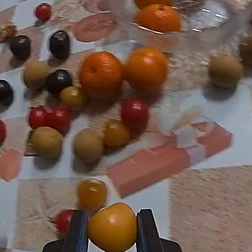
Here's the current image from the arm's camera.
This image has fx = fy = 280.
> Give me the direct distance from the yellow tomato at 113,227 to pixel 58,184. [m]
Straight line: 0.126 meters.
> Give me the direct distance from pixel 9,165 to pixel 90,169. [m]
Straight line: 0.085 meters.
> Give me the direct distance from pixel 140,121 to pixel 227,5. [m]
Straight line: 0.145 meters.
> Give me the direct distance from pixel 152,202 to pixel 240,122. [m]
Straight line: 0.086 meters.
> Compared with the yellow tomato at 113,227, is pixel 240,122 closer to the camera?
No.
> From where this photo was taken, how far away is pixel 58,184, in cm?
22.0 centimeters from the camera.
